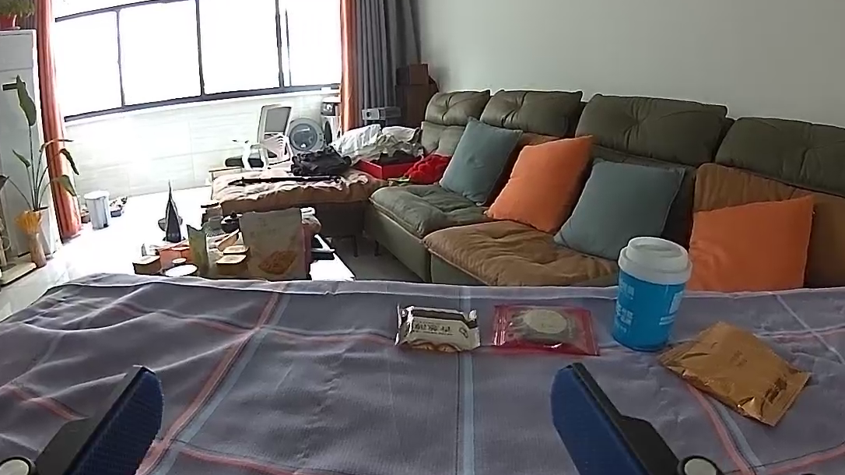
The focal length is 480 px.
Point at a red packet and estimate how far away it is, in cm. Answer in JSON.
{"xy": [544, 328], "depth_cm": 32.5}
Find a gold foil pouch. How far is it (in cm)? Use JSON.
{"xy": [734, 371], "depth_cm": 22.9}
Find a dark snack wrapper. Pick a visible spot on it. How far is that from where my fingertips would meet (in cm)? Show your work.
Where the fingertips would meet: pixel (358, 365), depth: about 12.9 cm
Dark snack wrapper: pixel (437, 328), depth: about 33.3 cm
Forward = object depth - fingertip depth = 33.3 - 12.9 = 20.4 cm
Right of the fingertips: about 5.8 cm
Down from the fingertips: about 3.1 cm
Total distance = sqrt(forward^2 + right^2 + down^2) = sqrt(20.4^2 + 5.8^2 + 3.1^2) = 21.4 cm
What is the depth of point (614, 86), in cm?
172.7
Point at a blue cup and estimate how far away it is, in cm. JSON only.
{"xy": [651, 294], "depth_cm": 27.9}
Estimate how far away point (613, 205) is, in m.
1.326
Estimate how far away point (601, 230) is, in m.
1.336
